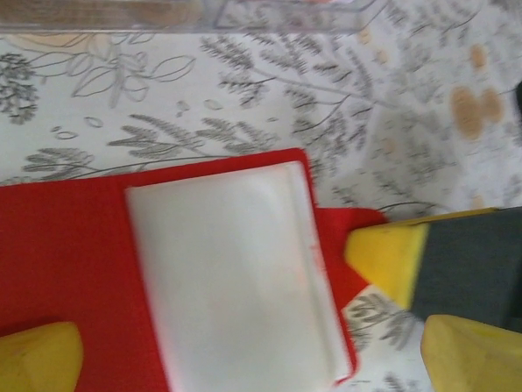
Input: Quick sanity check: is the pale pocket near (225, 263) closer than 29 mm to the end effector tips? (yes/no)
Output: No
